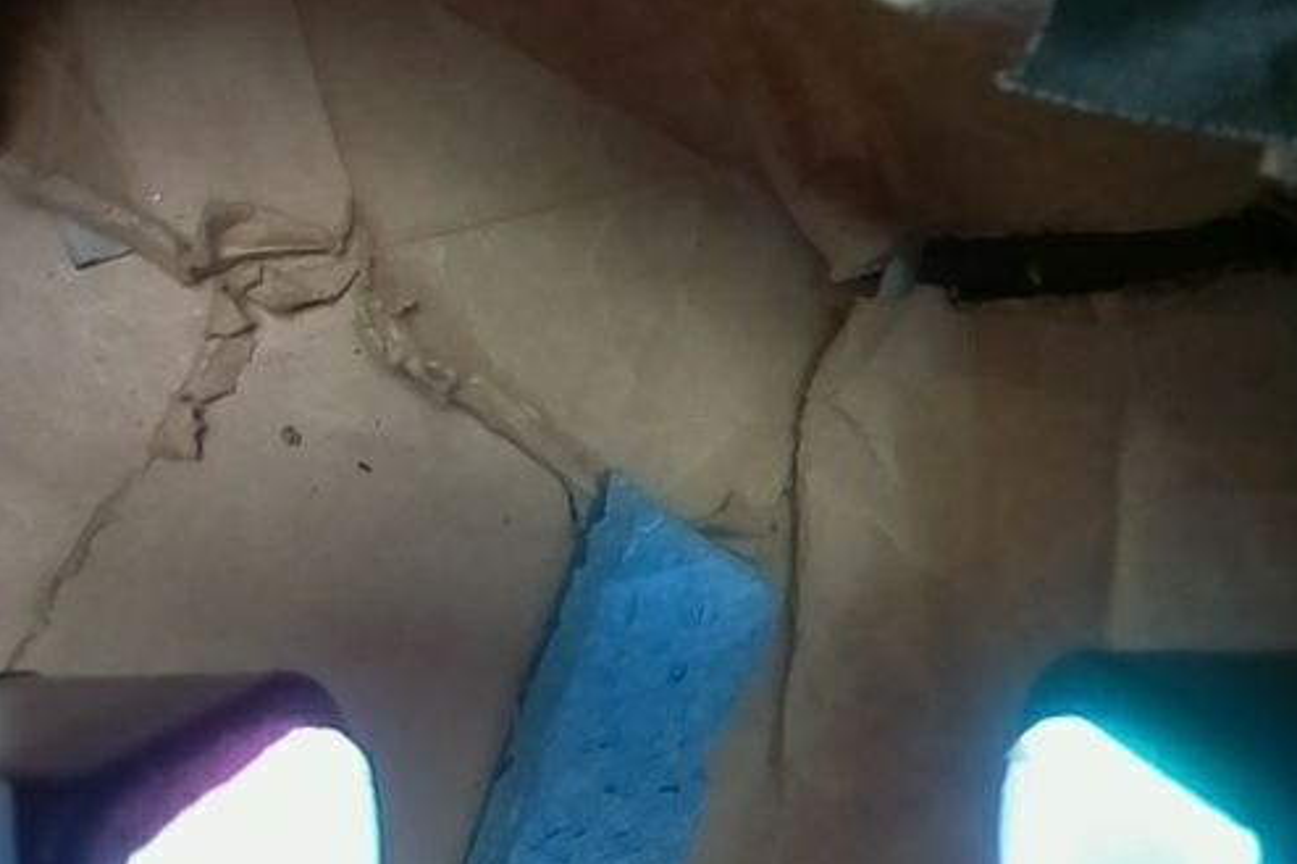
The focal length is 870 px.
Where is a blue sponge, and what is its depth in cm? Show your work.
Pixel: (665, 618)
Edge pixels: (520, 714), (705, 780)
Span in pixels = √((705 - 520)² + (780 - 714)²) = 196 px
Physical span ≈ 2.9 cm
Depth = focal length × physical span / span in pixels = 870 × 2.9 / 196 = 12.9 cm
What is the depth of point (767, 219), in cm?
14.8
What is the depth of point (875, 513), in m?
0.146
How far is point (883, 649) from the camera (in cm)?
14.6
